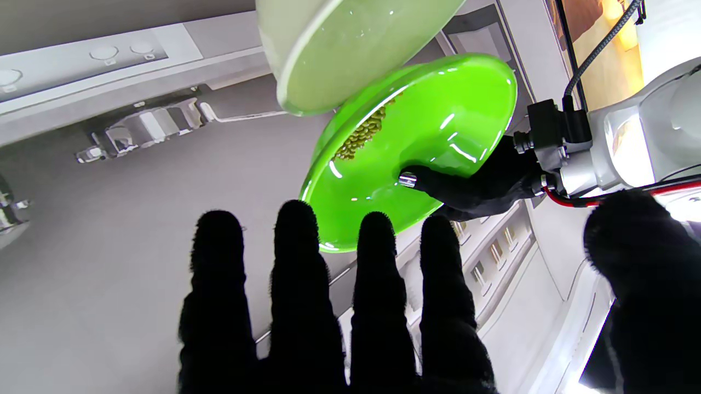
how far is it the bowl seen at (x=415, y=148) to the spot at pixel (x=477, y=168) Answer: About 5.6 cm apart.
how far is it the spot at pixel (x=137, y=104) to the spot at pixel (x=459, y=128) Answer: About 40.0 cm apart.
how far is it the spot at pixel (x=480, y=18) to the spot at pixel (x=419, y=172) Answer: About 78.3 cm apart.
how far is it the spot at pixel (x=12, y=98) to the spot at pixel (x=95, y=66) Answer: About 8.9 cm apart.
